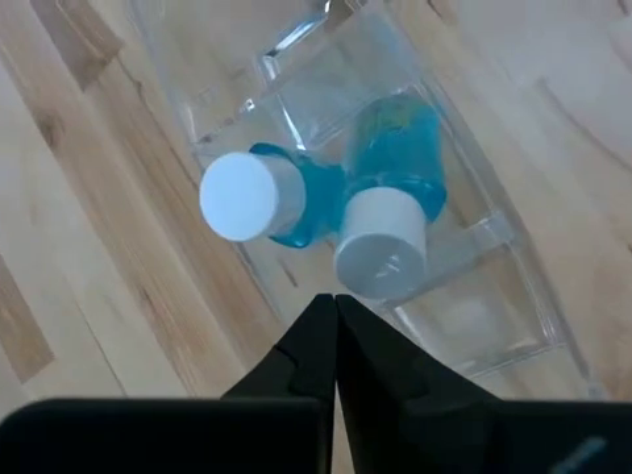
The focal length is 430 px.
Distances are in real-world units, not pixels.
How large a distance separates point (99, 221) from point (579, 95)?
0.813ft

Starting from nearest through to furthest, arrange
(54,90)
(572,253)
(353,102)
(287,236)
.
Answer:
(287,236) → (572,253) → (353,102) → (54,90)

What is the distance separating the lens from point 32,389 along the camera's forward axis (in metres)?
0.290

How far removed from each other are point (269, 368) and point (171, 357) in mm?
197

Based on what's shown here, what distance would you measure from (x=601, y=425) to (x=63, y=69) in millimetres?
297

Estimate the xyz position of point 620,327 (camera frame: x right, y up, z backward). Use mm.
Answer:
(114, -34, -166)

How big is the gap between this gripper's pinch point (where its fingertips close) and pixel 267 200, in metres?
0.033

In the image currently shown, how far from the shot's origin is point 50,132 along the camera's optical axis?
0.256m

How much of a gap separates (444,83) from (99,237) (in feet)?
0.682

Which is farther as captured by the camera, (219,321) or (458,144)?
(219,321)

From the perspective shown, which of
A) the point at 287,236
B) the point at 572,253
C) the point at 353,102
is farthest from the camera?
the point at 353,102

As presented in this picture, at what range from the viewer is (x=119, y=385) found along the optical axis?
0.852ft

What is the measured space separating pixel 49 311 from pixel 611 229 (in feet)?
1.027

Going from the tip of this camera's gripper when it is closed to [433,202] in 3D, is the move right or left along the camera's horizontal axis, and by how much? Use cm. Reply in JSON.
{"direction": "right", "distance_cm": 2.8}

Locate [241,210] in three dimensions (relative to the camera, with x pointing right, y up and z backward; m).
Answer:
(-0.019, 0.007, -0.107)

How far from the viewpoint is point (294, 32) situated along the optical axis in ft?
0.643

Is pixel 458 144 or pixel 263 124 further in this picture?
pixel 263 124

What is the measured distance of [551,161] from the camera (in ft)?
0.549

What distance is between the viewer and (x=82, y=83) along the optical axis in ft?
0.797

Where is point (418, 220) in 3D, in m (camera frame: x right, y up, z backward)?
(0.025, 0.004, -0.108)

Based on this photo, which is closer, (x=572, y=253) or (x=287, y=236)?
(x=287, y=236)

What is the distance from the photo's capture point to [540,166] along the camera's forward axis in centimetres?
16.9

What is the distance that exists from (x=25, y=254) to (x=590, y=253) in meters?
0.319

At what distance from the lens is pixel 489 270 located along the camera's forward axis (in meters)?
0.179

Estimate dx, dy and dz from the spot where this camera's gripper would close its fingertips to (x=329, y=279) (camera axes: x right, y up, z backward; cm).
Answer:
(0.2, -0.1, -9.4)

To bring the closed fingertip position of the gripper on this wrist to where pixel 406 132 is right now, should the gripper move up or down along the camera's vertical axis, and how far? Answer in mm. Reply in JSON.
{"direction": "up", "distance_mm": 53}

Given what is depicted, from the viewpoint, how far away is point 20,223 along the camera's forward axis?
0.903ft
